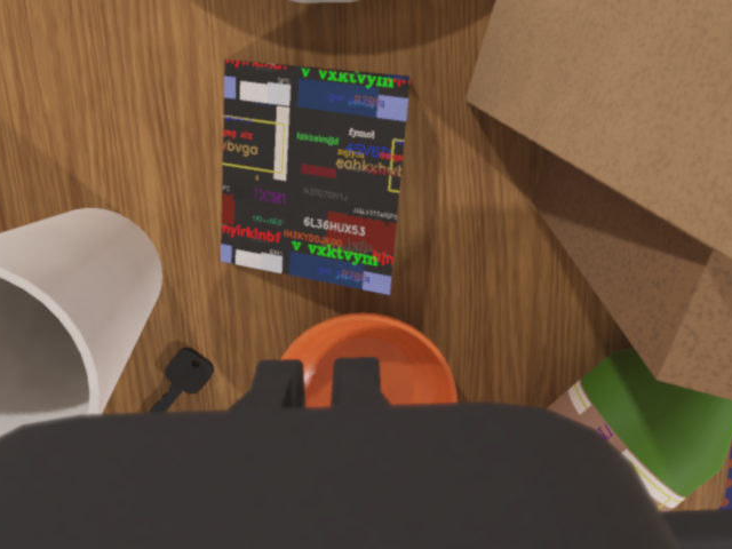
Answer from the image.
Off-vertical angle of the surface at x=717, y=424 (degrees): 60
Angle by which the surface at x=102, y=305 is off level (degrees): 84
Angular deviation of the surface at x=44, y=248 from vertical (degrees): 6
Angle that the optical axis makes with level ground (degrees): 71
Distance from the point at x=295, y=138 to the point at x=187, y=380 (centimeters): 13
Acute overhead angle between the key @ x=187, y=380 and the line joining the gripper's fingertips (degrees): 49
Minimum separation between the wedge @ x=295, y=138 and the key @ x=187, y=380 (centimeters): 5
